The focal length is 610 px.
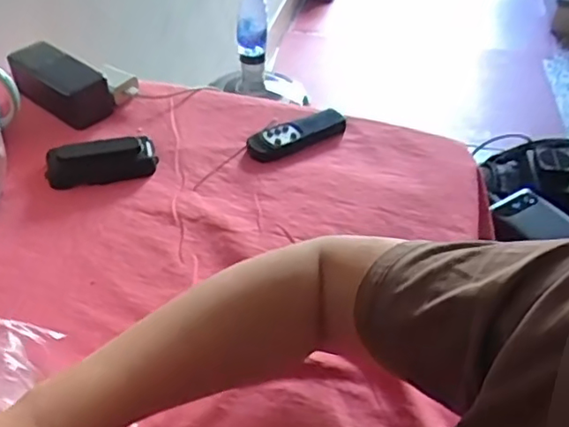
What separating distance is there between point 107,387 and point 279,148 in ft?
1.228

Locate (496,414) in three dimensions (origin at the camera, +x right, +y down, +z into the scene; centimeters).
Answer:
(9.5, 9.0, 27.8)

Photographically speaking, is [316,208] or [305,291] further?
[316,208]

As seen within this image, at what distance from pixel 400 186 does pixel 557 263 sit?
1.052 feet

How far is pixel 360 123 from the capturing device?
699 millimetres

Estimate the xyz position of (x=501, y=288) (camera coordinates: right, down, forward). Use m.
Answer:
(0.105, 0.036, 0.301)

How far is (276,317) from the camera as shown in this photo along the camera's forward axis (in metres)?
0.388

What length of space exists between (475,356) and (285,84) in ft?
4.298

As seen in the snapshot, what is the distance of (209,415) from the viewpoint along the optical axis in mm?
429

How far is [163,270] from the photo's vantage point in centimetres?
52.5

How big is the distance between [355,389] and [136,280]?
7.97 inches

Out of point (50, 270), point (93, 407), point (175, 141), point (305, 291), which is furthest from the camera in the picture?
point (175, 141)

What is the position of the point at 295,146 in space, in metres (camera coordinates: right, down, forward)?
(0.011, -0.072, 0.666)

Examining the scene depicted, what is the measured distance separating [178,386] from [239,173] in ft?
0.986

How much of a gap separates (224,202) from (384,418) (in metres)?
0.259

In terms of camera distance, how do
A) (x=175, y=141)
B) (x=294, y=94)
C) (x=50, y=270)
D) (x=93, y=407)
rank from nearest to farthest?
(x=93, y=407), (x=50, y=270), (x=175, y=141), (x=294, y=94)

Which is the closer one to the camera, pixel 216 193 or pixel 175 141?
pixel 216 193

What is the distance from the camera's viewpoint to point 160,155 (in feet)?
2.120

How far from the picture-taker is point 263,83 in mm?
1516

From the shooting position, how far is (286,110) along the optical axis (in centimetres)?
70.5

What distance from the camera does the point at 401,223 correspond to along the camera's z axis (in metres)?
0.581

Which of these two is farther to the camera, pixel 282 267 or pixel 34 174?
pixel 34 174

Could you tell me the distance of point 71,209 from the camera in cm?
57.3
